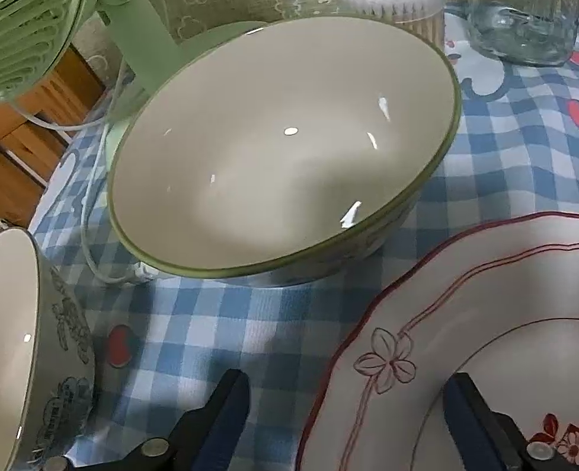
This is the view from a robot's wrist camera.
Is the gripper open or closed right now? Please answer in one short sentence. The gripper is open, with its two dark fingers apart.
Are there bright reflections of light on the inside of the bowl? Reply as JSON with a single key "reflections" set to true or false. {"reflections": true}
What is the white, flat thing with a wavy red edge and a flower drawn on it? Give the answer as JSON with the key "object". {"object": "plate"}
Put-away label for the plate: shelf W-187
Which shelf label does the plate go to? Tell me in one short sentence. The plate goes to shelf W-187.
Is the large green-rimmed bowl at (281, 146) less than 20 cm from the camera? Yes.
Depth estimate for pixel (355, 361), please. 10 cm.
